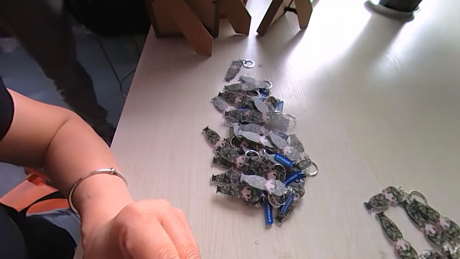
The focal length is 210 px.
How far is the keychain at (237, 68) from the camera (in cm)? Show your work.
Opposite edges: (223, 79), (254, 61)
True size ≈ 7.5 cm
Apparent size = √((254 - 223)² + (79 - 61)²) = 36 px
Distance = focal length · true size / apparent size = 210 · 7.5 / 36 = 43.8 cm
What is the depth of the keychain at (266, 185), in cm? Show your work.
Opposite edges: (240, 176), (286, 190)
True size ≈ 6.5 cm
Apparent size = √((286 - 240)² + (190 - 176)²) = 48 px
Distance = focal length · true size / apparent size = 210 · 6.5 / 48 = 28.4 cm
